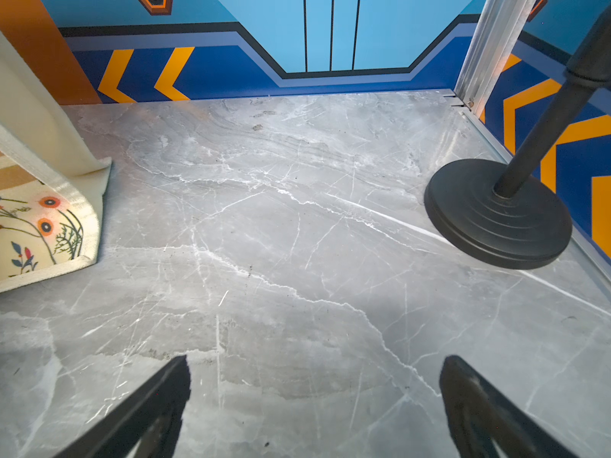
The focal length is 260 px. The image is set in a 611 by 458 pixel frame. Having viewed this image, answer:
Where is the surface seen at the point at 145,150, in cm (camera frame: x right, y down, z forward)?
(-18.5, -8.5, 30.5)

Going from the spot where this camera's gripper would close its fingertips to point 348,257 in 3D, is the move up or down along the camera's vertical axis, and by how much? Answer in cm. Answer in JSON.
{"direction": "up", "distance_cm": 2.8}

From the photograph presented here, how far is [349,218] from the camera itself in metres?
0.231

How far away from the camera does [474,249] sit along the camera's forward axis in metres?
0.197

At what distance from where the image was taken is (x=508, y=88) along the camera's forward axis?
0.355m

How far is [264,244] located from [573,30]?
1.307 feet

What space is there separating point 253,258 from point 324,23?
328 mm

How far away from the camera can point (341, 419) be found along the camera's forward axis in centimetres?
14.3

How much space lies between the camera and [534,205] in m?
0.206

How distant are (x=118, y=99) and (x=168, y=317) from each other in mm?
390

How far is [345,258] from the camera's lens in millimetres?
206

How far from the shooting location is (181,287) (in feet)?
0.644

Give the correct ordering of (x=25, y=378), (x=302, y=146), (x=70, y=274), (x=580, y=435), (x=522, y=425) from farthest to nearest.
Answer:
(x=302, y=146) → (x=70, y=274) → (x=25, y=378) → (x=580, y=435) → (x=522, y=425)

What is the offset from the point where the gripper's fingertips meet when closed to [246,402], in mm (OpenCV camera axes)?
(-38, 43, 54)

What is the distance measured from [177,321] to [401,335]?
15.2 centimetres

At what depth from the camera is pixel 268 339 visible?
0.560 feet

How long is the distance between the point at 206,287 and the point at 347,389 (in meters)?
0.118

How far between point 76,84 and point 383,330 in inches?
20.74

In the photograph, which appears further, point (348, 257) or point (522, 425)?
point (348, 257)

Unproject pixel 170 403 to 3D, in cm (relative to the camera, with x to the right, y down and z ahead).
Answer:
(-4.4, 5.3, 8.6)

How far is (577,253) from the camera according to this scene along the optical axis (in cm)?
20.0

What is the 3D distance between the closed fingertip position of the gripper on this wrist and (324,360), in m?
0.071

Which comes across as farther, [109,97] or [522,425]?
[109,97]

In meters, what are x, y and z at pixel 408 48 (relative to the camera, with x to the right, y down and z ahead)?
(0.155, -0.254, 0.377)

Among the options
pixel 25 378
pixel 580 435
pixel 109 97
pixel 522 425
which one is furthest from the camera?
pixel 109 97

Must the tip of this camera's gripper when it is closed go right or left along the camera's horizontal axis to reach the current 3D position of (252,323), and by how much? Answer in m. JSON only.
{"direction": "left", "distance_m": 0.041}

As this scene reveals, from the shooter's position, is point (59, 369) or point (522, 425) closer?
point (522, 425)
